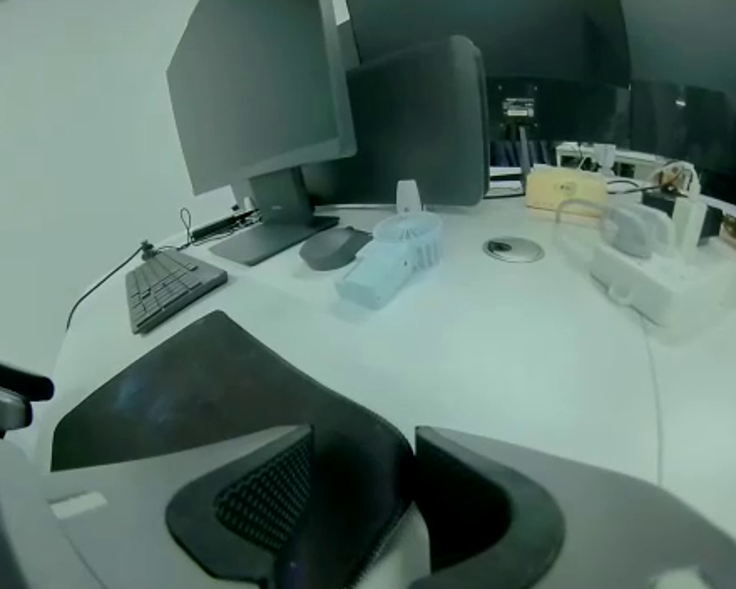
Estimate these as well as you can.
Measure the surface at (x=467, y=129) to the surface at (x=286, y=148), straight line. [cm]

~23.4 cm

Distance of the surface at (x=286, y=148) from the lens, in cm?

~24.7 cm

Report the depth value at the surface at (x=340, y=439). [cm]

~11.0 cm

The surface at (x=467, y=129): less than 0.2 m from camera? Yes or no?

No

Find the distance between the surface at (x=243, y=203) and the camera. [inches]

~29.9 in

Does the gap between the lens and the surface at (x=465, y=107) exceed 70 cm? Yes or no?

No

